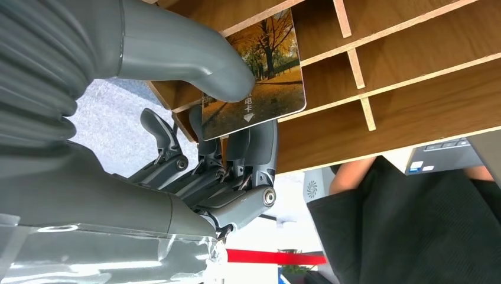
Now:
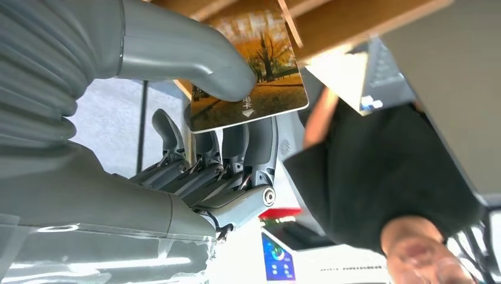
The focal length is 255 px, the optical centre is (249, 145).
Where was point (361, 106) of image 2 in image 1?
[408, 168]
